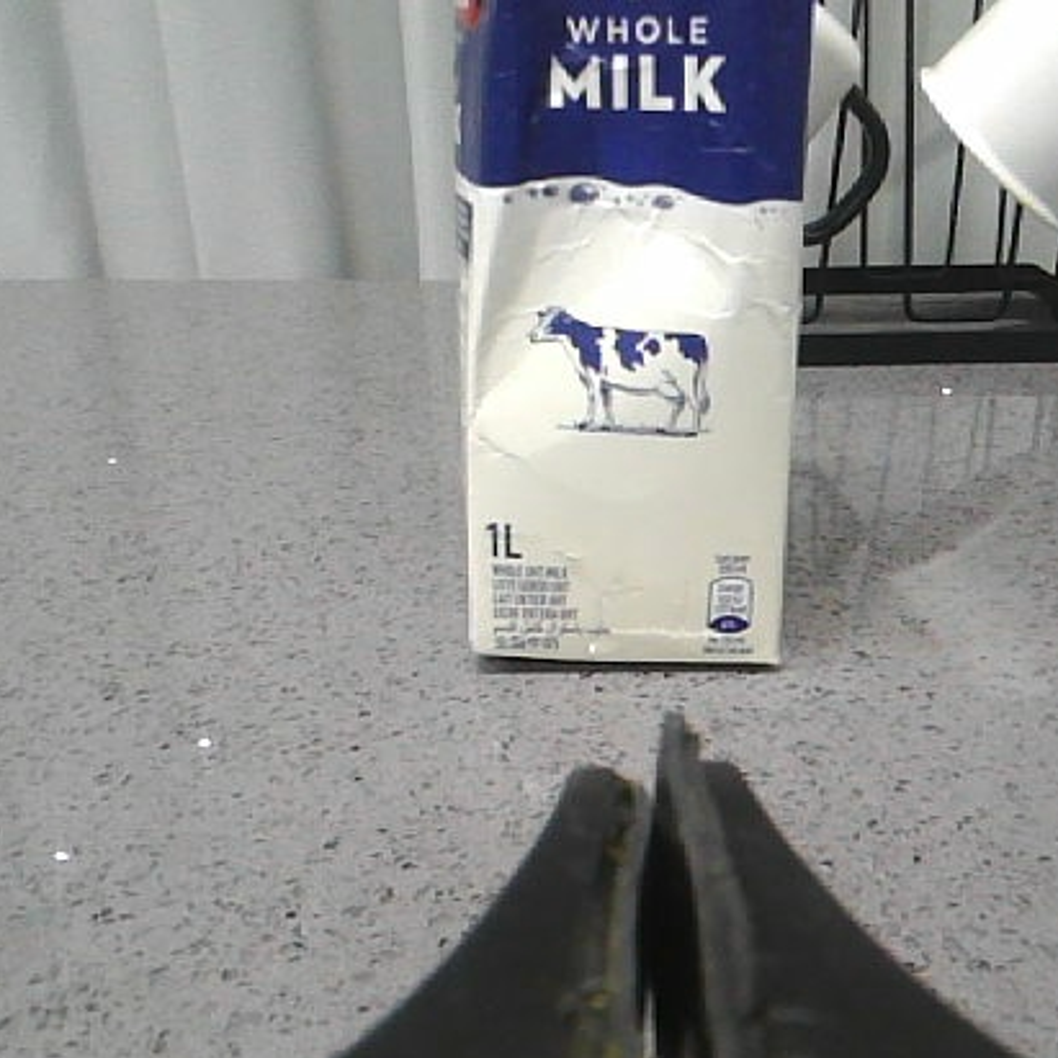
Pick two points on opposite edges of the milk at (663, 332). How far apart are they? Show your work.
Physical span ≈ 7.0 cm
Edges: (462, 332), (794, 332)
Span in pixels = 794 − 462 = 332 px
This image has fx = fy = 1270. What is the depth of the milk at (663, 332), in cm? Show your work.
Distance = focal length × physical span ÷ span in pixels = 1270 × 7.0 ÷ 332 = 26.8 cm
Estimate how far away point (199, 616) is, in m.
0.33
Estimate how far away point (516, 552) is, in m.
0.28
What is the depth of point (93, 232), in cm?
67.6
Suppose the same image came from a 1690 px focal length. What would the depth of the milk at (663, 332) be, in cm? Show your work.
Distance = focal length × physical span ÷ span in pixels = 1690 × 7.0 ÷ 332 = 35.6 cm
